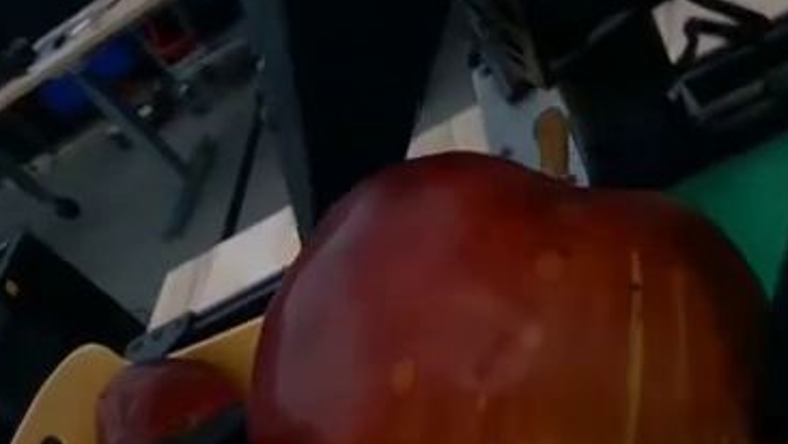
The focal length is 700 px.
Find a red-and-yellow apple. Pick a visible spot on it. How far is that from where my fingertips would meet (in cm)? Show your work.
Where the fingertips would meet: pixel (523, 432), depth ≈ 11.0 cm
Red-and-yellow apple: pixel (507, 434), depth ≈ 7.2 cm
Ahead = object depth - fingertip depth = 7.2 - 11.0 = -3.8 cm
Right of the fingertips ≈ -0.5 cm
Down from the fingertips ≈ -0.6 cm
Straight-line distance = sqrt(ahead^2 + right^2 + down^2) = sqrt((-3.8)^2 + (-0.5)^2 + (-0.6)^2) = 3.9 cm
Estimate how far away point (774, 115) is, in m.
0.336
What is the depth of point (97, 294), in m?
2.200
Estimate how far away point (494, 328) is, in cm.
7.2
